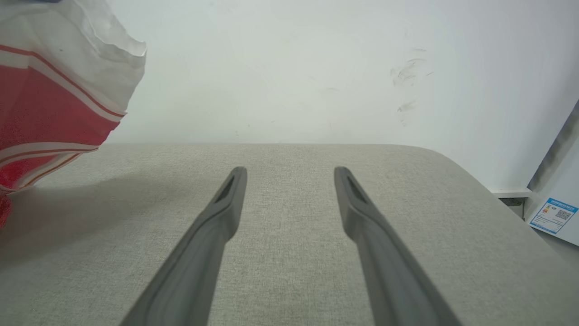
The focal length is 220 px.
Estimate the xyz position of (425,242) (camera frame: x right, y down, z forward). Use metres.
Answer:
(0.150, 0.090, 0.237)

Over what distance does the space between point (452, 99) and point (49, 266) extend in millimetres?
840

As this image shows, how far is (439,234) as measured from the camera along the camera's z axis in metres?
0.247

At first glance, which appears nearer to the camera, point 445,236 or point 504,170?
point 445,236

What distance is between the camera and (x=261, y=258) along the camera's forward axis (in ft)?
0.709

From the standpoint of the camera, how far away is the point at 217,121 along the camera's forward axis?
63.2 centimetres

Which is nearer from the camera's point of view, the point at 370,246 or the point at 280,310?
the point at 370,246

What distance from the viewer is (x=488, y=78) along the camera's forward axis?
56.5 cm

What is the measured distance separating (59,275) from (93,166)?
0.231 metres

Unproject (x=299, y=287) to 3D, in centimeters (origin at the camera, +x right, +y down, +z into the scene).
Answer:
(1.0, 11.3, 19.4)

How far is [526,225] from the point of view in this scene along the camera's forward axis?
10.29 inches

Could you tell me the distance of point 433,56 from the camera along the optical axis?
1.781 feet

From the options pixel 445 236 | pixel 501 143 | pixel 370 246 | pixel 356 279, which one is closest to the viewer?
pixel 370 246

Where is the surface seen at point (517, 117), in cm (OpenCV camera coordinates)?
(67.7, -12.5, 61.8)

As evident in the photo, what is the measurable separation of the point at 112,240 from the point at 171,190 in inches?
3.53

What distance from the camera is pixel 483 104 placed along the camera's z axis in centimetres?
60.0

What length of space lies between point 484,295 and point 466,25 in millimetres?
606

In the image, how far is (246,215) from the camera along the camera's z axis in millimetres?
264

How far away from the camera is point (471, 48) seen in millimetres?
531

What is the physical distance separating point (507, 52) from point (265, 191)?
713 millimetres

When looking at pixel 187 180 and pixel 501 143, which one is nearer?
pixel 187 180

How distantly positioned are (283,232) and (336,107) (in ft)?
1.482

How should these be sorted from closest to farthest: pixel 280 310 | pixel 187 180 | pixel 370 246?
pixel 370 246
pixel 280 310
pixel 187 180
